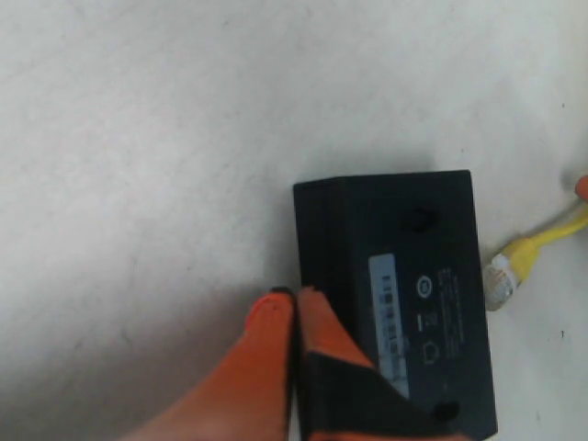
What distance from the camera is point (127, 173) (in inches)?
4.20

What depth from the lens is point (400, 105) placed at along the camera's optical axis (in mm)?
156

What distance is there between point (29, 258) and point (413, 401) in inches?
3.76

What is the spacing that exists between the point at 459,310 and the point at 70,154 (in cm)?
10.8

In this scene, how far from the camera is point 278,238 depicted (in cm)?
12.6

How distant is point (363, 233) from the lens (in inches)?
4.38

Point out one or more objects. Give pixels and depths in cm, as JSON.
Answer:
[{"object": "box", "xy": [403, 238], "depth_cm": 11.9}]

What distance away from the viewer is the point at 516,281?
0.588ft

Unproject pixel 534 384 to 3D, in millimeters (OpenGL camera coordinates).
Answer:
(103, -78, -194)

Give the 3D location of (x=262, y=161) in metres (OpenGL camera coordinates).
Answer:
(-0.008, 0.011, -0.125)

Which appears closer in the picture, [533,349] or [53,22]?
[53,22]

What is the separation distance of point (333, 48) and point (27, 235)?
10.0 centimetres

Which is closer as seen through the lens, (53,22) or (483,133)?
(53,22)

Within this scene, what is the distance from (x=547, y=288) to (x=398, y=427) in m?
0.173

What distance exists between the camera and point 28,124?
0.098 m

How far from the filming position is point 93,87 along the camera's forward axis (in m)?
0.105

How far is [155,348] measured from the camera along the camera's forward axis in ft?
0.346

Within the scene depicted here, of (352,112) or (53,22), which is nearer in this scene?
(53,22)
